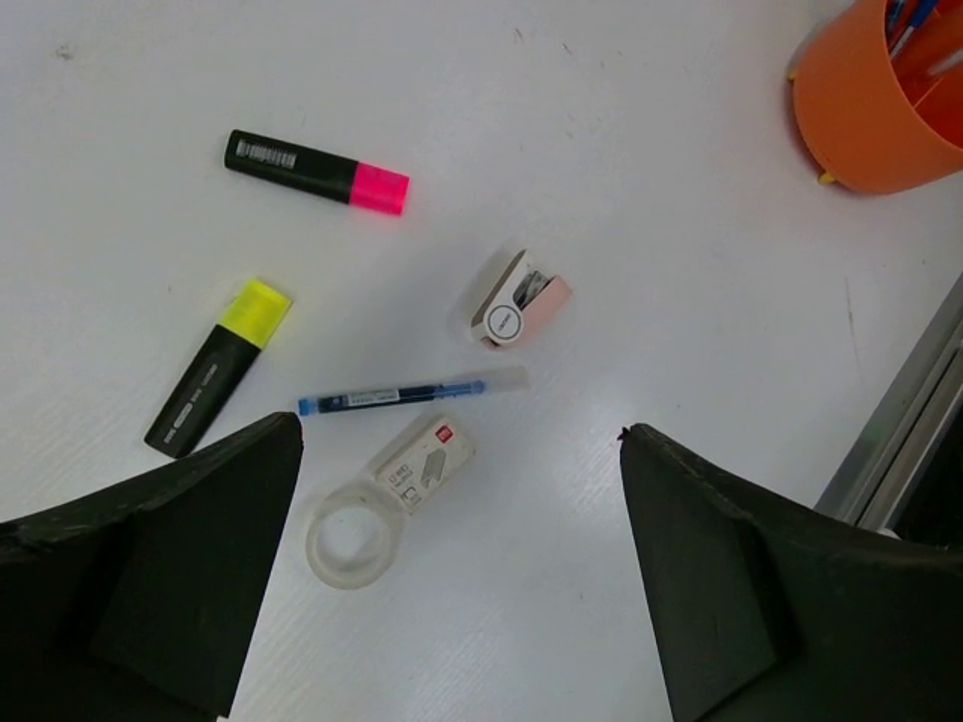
Is the blue pen at column 416, row 394 positioned to the left or right of the gripper in this frame?
Left

Operator check: the small eraser at column 413, row 474 left or right of TCP?
Left

From where this photo was taken, how far away is the blue pen at column 416, row 394?
35.4 cm

